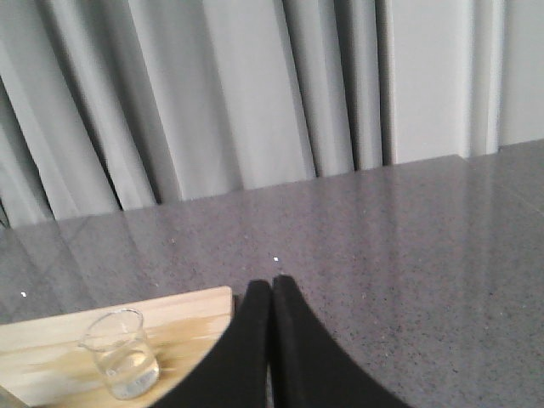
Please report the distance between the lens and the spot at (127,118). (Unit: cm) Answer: 71.6 centimeters
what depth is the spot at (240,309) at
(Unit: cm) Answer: 9.4 centimeters
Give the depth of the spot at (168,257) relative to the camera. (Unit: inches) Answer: 23.4 inches
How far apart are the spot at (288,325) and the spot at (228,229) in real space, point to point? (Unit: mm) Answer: 558 millimeters
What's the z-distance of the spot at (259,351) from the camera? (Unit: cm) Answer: 7.8 centimeters
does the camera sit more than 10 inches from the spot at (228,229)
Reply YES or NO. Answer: YES
